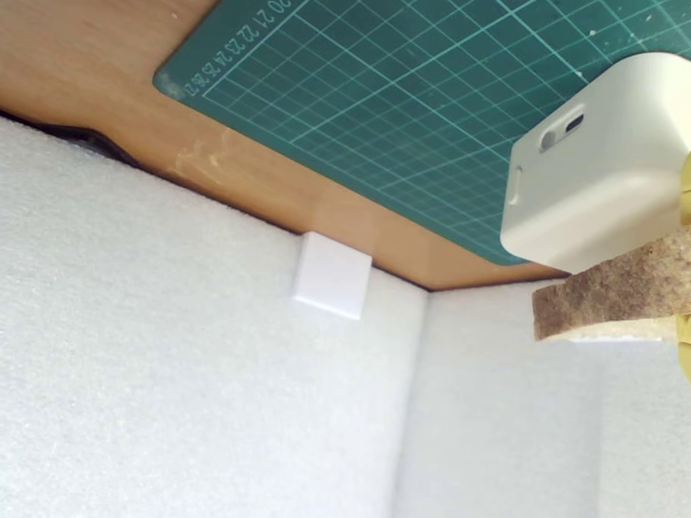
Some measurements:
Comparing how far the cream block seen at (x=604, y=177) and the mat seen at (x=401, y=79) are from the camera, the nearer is the cream block.
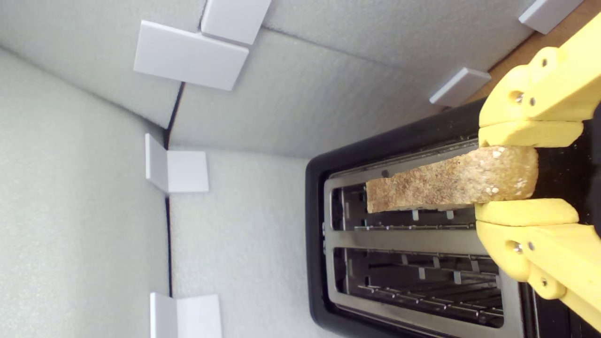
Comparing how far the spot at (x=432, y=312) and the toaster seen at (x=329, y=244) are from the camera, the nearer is the spot at (x=432, y=312).
